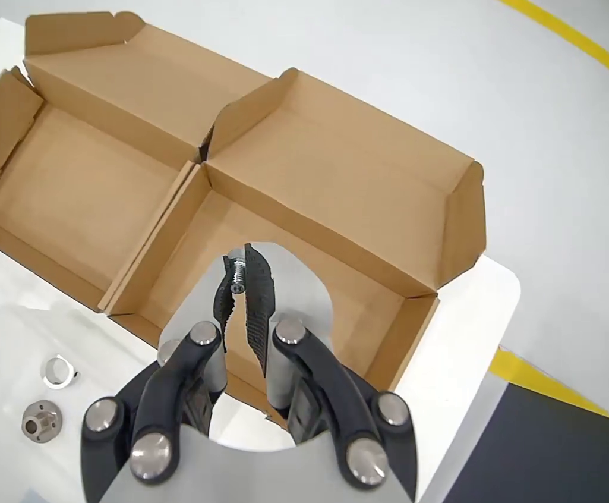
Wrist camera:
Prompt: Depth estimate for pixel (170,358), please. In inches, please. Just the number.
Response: 2.9

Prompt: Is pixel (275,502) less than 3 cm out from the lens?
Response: no

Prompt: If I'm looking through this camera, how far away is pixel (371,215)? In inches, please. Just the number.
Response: 14.6

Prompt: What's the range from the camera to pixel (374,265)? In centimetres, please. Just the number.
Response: 35.6

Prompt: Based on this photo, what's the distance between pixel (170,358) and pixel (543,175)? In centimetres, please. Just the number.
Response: 159.5

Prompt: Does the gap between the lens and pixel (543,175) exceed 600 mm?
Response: yes

